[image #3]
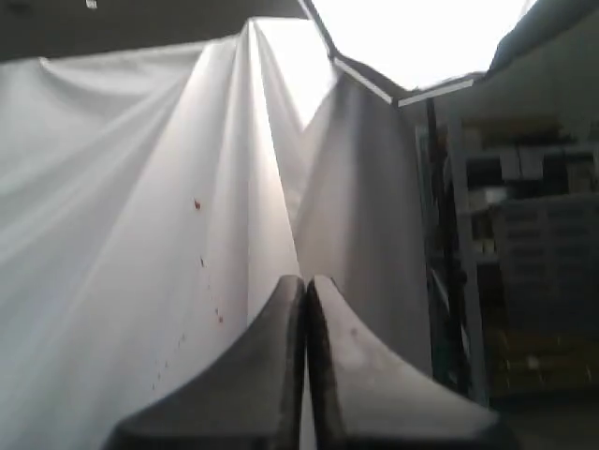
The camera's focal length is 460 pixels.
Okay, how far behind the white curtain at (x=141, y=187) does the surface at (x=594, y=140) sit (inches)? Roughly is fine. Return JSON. {"value_in": 71}
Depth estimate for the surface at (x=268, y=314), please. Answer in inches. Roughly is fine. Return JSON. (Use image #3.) {"value_in": 4}
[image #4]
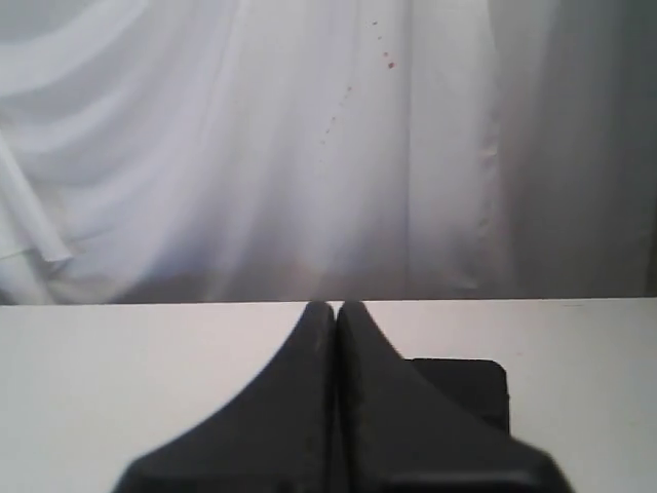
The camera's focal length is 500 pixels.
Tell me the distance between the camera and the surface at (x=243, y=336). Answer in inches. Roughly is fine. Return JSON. {"value_in": 31}
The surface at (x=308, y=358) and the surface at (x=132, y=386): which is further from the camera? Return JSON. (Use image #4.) {"value": "surface at (x=132, y=386)"}
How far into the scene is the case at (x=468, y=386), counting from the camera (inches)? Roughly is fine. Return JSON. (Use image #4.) {"value_in": 21}
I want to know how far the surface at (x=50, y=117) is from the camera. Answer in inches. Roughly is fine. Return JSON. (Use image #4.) {"value_in": 34}
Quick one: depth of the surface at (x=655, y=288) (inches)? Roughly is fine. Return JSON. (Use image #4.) {"value_in": 33}
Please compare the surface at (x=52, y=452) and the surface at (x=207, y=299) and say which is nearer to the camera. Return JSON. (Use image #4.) {"value": "surface at (x=52, y=452)"}
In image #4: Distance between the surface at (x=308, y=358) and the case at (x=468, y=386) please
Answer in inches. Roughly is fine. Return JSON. {"value_in": 19}
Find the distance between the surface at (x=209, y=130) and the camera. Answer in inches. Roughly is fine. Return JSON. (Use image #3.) {"value_in": 30}
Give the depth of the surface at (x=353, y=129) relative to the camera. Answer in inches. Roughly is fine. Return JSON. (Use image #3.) {"value_in": 34}
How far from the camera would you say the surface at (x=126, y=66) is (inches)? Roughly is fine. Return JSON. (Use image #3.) {"value_in": 30}
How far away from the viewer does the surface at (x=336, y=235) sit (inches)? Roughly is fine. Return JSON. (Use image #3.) {"value_in": 32}
